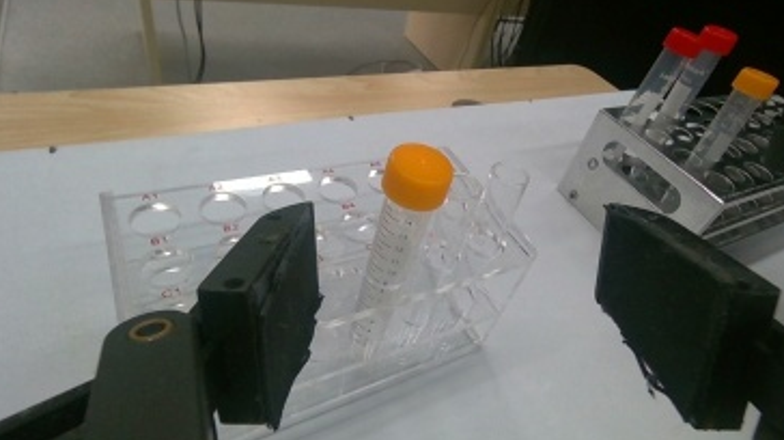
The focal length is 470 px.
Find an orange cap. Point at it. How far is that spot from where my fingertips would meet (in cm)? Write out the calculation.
Where the fingertips would meet: at (452, 236), depth ~ 11.2 cm
Orange cap: at (418, 169), depth ~ 14.0 cm
Forward = object depth - fingertip depth = 14.0 - 11.2 = 2.8 cm
Right of the fingertips ~ -0.7 cm
Down from the fingertips ~ -2.0 cm
Distance = sqrt(forward**2 + right**2 + down**2) = sqrt(2.8**2 + (-0.7)**2 + (-2.0)**2) = 3.5 cm
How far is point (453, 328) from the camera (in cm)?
22.4
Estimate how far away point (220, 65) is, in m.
1.749
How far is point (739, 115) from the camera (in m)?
0.281
